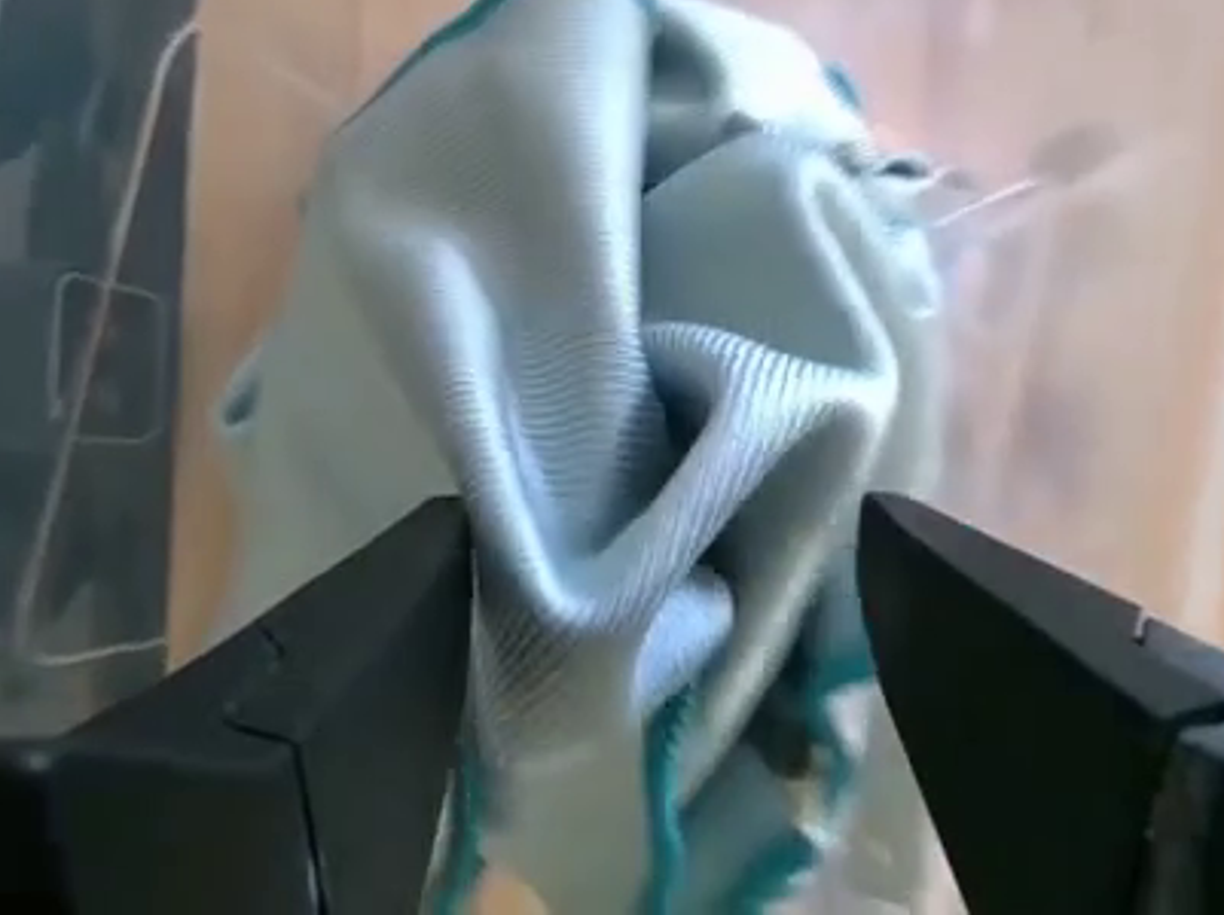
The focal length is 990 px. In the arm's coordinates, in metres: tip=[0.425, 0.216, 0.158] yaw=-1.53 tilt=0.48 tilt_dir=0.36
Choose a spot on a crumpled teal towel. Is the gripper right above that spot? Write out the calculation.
Crumpled teal towel: at (630, 398)
Spot straight below the gripper: (680, 539)
Offset right in the image ≈ -0.006 m
Offset up in the image ≈ 0.016 m
Image right, in the arm's axes = (cos(yaw), sin(yaw)) = (cos(-1.53), sin(-1.53)) = (0.041, -0.999)
Image up, in the arm's axes = (-sin(yaw), cos(yaw)) = (0.999, 0.041)
Move = offset right · image right + offset up · image up = -0.006 · (0.041, -0.999) + 0.016 · (0.999, 0.041) = (0.016, 0.007) m
Goal = tip + move = (0.425, 0.216) + (0.016, 0.007) = (0.441, 0.223) m
Distance to move = √(0.016² + 0.007²) = 0.017 m
Lined up (within 0.02 m)? 0.017 < 0.02, so yes
